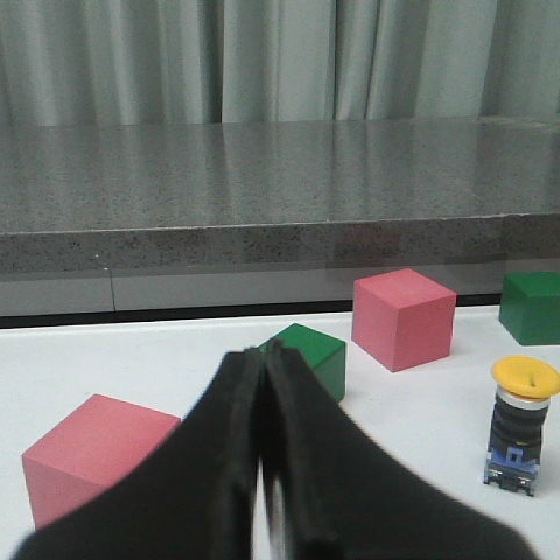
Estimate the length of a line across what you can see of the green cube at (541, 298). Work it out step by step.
Physical span ≈ 6.4 cm
Edge pixels: (541, 272), (541, 343)
Apparent span = 343 - 272 = 71 px
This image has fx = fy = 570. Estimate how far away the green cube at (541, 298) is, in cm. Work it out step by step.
Distance = focal length * physical span / apparent span = 570 * 6.4 / 71 = 51.4 cm
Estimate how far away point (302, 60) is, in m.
1.09
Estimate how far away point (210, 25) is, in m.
1.08
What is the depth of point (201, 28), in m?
1.06
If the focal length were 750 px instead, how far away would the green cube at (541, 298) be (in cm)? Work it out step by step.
Distance = focal length * physical span / apparent span = 750 * 6.4 / 71 = 67.6 cm
